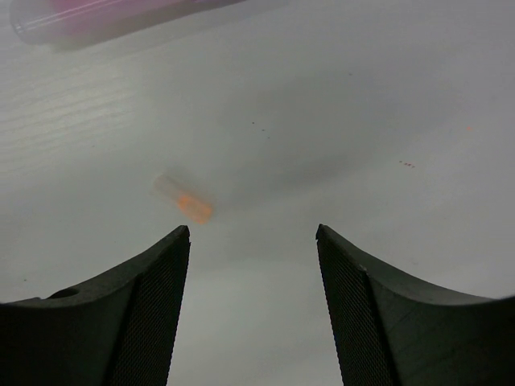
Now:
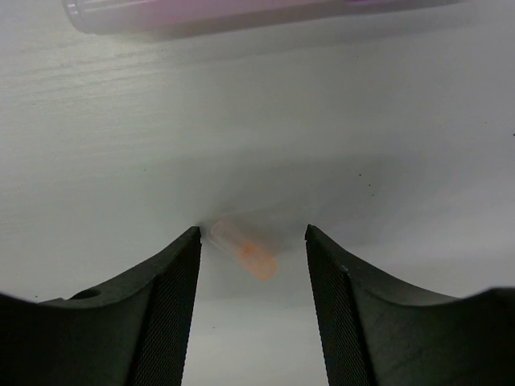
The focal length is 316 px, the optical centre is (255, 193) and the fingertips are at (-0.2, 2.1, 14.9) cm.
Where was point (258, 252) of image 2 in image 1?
[194, 201]
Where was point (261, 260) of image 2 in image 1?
[199, 209]
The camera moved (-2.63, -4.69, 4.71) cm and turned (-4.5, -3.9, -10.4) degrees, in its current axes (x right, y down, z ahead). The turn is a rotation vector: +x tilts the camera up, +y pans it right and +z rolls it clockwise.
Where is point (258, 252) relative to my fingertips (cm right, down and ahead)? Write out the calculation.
Match in image 1: (194, 201)
Lens distortion: small
Without the rotation = (194, 201) rotated by (4.5, 3.9, 10.4) degrees = (218, 167)
Shift in y = 167 - 252 = -85 px
Pixels from centre = 167 - 193 = -26 px
Depth = (focal length · move down - pixels from centre · move ahead) / shift = (316 · (-4.69) - (-26) · 4.71) / (-85) = (-1482.04 - (-122.46)) / (-85) = -1359.58 / (-85) = 16.0 cm
Right of the camera = (x - centre x) · depth / focal length = (258 - 255) · 16.0 / 316 = 0.2 cm
Down from the camera = (y - centre y) · depth / focal length = (252 - 193) · 16.0 / 316 = 3.0 cm
Offset = (right, down, depth) - fingertips = (0.2, 3.0, 16.0) - (-0.2, 2.1, 14.9) = (0.4, 0.9, 1.1) cm
Between the fingers? maybe
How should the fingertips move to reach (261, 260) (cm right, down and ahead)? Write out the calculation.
Match in image 1: (199, 209)
Lens distortion: small
Without the rotation = (199, 209) rotated by (4.5, 3.9, 10.4) degrees = (221, 176)
Shift in y = 176 - 260 = -84 px
Pixels from centre = 176 - 193 = -17 px
Depth = (focal length · move down - pixels from centre · move ahead) / shift = (316 · (-4.69) - (-17) · 4.71) / (-84) = (-1482.04 - (-80.07)) / (-84) = -1401.97 / (-84) = 16.7 cm
Right of the camera = (x - centre x) · depth / focal length = (261 - 255) · 16.7 / 316 = 0.3 cm
Down from the camera = (y - centre y) · depth / focal length = (260 - 193) · 16.7 / 316 = 3.5 cm
Offset = (right, down, depth) - fingertips = (0.3, 3.5, 16.7) - (-0.2, 2.1, 14.9) = (0.5, 1.4, 1.8) cm
Between the fingers? no
